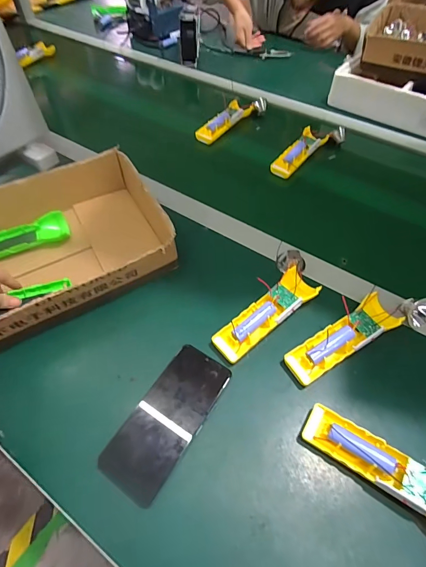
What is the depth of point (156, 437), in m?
0.380
